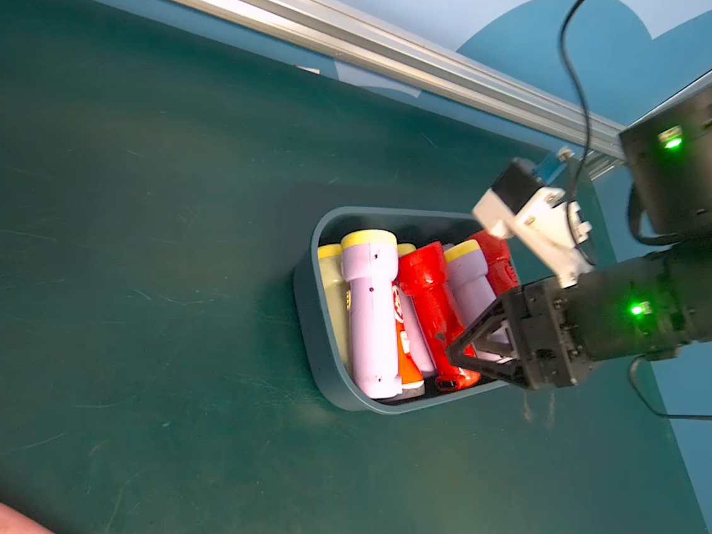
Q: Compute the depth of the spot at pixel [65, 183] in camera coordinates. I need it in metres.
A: around 0.305 m
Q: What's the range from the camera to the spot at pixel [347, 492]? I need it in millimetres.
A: around 334 mm
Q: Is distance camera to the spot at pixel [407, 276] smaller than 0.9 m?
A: yes
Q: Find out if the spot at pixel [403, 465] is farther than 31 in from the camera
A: no
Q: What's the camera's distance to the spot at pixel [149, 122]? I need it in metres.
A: around 0.358 m
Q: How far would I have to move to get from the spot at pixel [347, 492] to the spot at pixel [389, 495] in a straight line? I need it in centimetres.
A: around 4.2 cm
